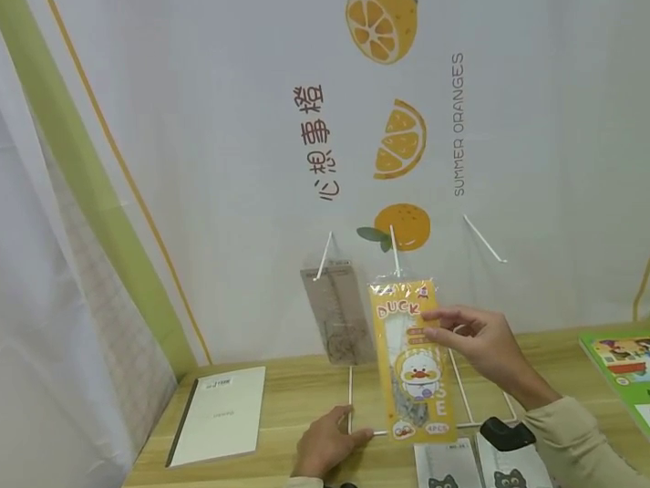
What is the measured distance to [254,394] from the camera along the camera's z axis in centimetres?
77.7

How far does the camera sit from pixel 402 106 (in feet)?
2.019

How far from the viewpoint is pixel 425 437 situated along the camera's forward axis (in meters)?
0.509

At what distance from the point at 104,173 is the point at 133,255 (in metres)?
0.150

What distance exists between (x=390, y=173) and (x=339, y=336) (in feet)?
1.003

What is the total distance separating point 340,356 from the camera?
2.378 ft

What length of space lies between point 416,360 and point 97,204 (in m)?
0.496

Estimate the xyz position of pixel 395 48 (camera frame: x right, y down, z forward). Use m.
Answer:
(0.096, -0.294, 0.567)

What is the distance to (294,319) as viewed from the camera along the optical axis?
861 millimetres

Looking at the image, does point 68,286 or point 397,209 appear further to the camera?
point 397,209

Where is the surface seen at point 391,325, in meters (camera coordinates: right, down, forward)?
(0.082, 0.111, 0.520)

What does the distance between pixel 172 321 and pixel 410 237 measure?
0.454 metres

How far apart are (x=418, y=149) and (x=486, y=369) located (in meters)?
0.367

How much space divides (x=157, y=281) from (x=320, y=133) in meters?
0.379

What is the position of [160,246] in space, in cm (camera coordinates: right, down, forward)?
(-26.3, 0.5, 69.4)

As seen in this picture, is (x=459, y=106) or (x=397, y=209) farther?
(x=397, y=209)

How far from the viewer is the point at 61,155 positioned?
575mm

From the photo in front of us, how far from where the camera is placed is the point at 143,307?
737 mm

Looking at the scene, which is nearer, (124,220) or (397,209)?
(124,220)

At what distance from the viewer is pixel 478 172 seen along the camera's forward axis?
66.6 centimetres

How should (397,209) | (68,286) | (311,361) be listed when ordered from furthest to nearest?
(311,361), (397,209), (68,286)

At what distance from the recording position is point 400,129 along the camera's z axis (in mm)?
629

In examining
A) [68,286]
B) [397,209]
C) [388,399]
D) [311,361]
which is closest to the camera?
[388,399]
